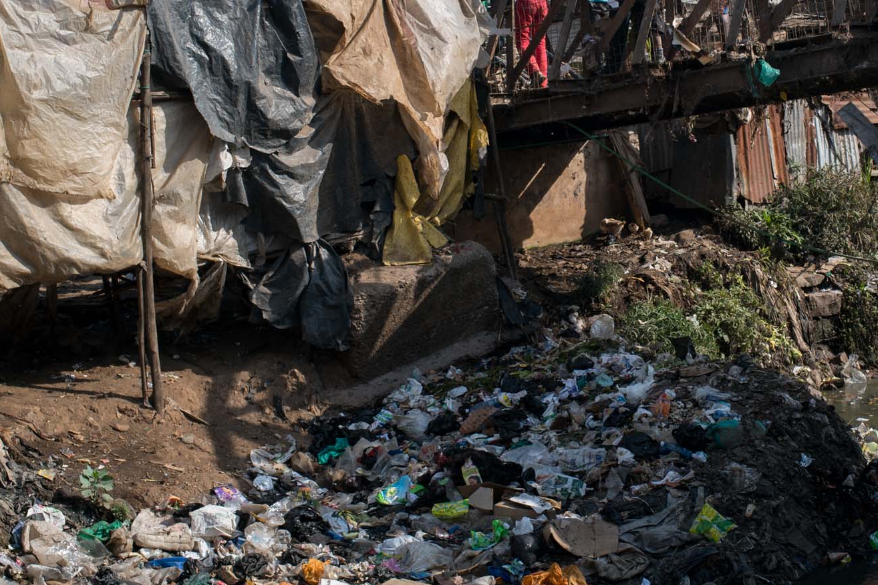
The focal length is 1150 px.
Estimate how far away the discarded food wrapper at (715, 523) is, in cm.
649.6
